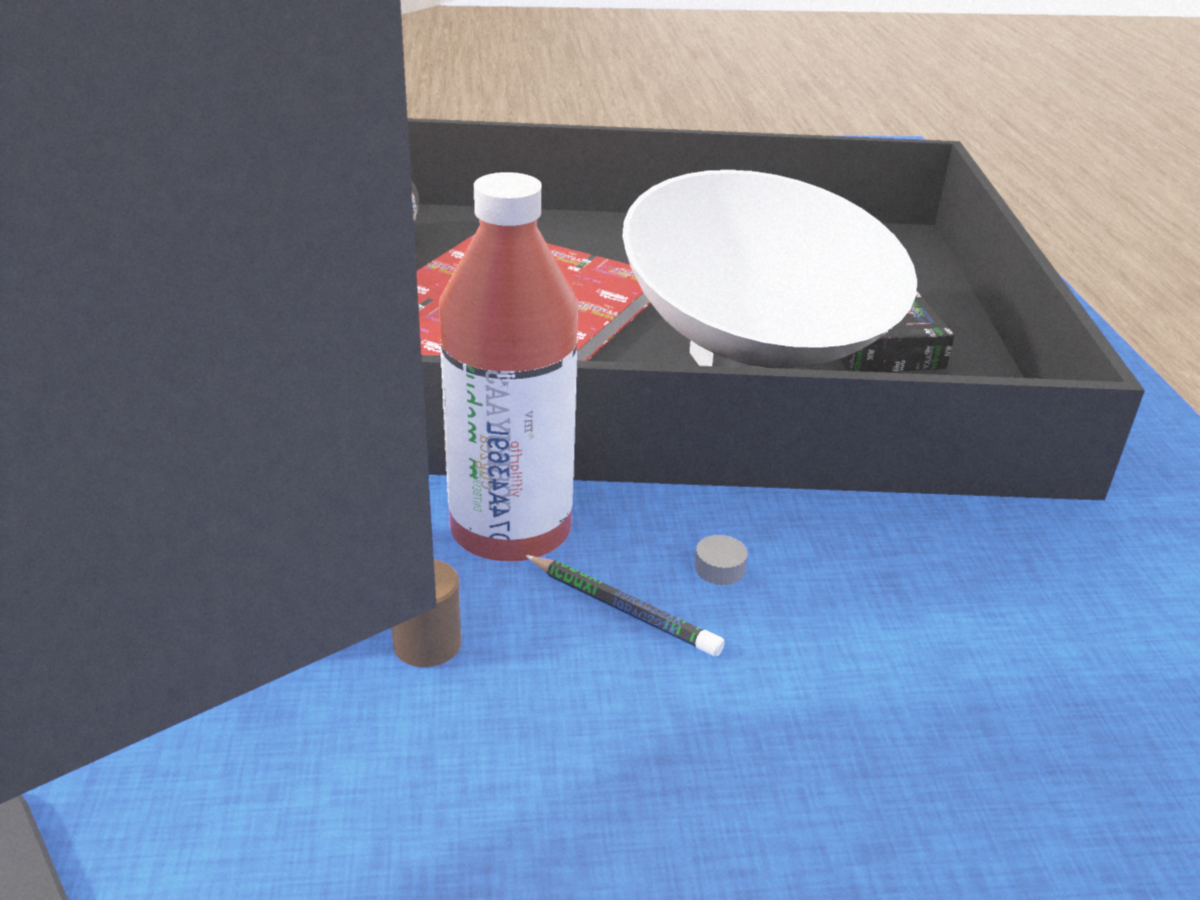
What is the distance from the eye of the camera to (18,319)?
0.290 meters

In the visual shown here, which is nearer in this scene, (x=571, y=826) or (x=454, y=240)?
(x=571, y=826)

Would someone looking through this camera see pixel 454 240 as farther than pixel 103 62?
Yes

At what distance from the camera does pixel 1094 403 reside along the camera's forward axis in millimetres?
615

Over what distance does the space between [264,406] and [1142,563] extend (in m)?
0.479

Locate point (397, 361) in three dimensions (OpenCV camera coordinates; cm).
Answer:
(-6.7, -2.9, 37.2)

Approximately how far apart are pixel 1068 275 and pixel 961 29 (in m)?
2.482

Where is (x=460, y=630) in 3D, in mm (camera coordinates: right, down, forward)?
(-66, 85, 528)

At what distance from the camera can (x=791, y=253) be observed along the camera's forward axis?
761 millimetres

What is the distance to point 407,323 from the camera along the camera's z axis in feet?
1.204

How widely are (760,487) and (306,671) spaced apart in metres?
0.276

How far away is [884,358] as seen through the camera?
2.470 feet

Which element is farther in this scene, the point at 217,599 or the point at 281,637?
the point at 281,637

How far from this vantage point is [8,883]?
16.21 inches

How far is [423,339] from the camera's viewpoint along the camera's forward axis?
0.741 meters

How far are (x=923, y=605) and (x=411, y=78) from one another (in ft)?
12.318

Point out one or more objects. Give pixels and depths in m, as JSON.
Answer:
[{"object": "cap", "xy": [720, 560], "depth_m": 0.576}, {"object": "bowl", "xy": [767, 267], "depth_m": 0.762}]

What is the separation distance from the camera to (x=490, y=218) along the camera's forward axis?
50.1cm
